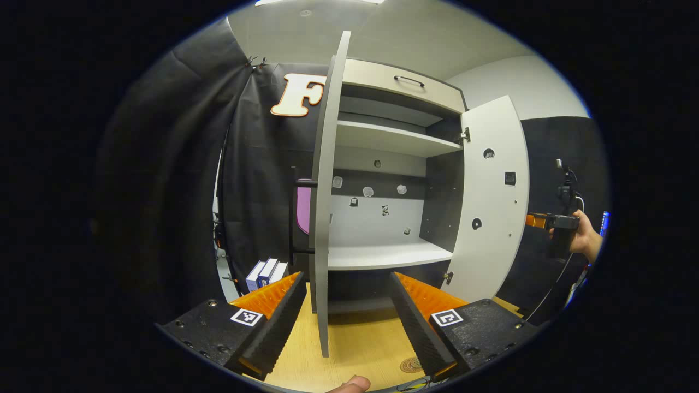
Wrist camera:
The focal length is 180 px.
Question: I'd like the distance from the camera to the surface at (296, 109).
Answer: roughly 67.2cm

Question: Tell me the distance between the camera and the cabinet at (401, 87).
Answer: roughly 44.0cm

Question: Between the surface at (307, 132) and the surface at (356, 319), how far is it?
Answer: roughly 92.7cm

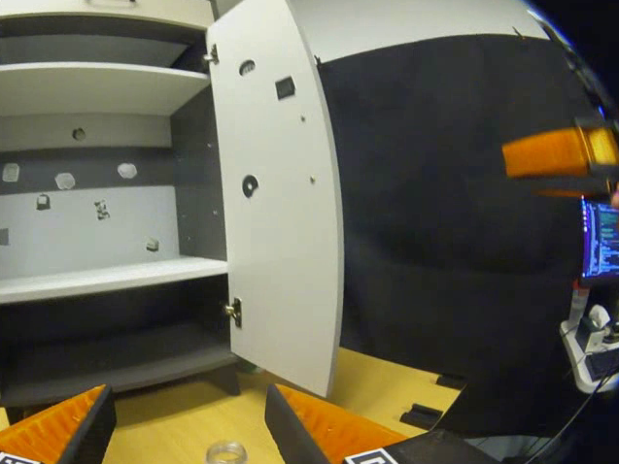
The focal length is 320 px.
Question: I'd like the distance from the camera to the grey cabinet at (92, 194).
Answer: roughly 58.8cm

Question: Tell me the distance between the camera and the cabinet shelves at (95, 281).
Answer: roughly 40.0cm

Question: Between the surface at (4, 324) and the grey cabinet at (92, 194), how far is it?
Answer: roughly 42.4cm

